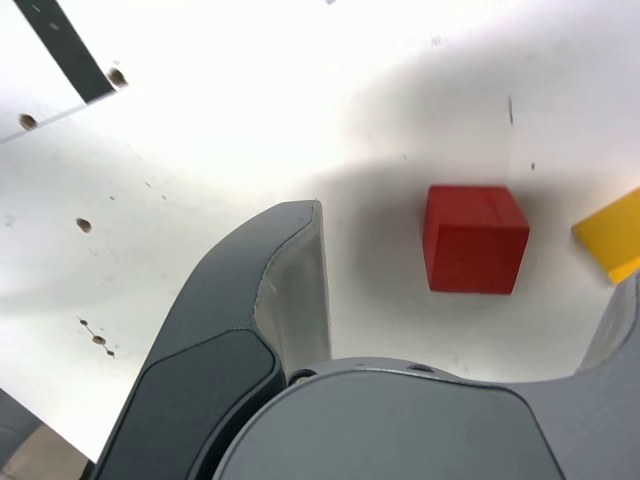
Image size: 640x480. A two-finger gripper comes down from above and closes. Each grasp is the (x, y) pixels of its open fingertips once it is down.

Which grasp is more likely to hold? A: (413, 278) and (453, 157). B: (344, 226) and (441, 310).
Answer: A

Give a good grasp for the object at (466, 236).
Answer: [[386, 214], [552, 203]]

